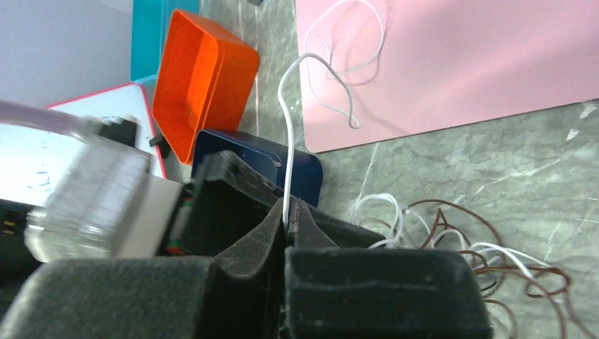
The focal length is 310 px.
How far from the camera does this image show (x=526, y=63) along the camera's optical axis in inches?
7.66

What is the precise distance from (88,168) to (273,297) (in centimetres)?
8.8

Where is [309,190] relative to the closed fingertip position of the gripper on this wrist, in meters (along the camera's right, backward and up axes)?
(0.011, -0.165, -0.004)

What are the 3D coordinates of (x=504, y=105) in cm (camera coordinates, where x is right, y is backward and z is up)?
(13.4, -20.3, 4.2)

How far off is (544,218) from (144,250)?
22.7 cm

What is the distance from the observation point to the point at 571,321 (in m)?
0.180

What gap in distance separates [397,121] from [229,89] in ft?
0.770

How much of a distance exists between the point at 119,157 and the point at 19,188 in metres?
0.628

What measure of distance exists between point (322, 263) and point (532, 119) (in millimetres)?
219

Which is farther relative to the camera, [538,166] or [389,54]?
[389,54]

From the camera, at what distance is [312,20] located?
1.092ft

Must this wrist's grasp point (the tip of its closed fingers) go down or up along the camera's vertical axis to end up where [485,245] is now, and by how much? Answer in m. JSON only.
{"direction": "down", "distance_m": 0.035}

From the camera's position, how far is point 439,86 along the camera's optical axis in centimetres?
23.5

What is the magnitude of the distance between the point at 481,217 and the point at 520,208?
0.98 inches

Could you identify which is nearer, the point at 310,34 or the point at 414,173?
the point at 414,173

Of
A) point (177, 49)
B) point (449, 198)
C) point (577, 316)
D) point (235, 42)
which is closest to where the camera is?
point (577, 316)

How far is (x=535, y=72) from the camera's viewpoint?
7.53 inches

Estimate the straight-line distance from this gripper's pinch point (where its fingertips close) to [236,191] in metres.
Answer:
0.041

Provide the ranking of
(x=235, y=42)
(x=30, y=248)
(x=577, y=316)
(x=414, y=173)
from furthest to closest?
(x=235, y=42), (x=414, y=173), (x=577, y=316), (x=30, y=248)

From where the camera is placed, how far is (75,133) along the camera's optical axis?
0.114 m

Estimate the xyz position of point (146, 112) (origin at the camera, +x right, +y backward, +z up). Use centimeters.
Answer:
(-32.4, -62.2, 11.3)

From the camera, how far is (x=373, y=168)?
0.914 ft

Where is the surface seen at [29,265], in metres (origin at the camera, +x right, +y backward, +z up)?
(-0.136, -0.149, -0.048)

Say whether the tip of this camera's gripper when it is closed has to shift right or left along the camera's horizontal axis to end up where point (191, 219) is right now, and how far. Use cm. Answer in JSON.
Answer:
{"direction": "left", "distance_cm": 5.2}

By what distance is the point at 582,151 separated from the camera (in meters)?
0.176

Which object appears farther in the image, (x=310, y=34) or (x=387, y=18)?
(x=310, y=34)

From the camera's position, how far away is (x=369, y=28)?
281 millimetres
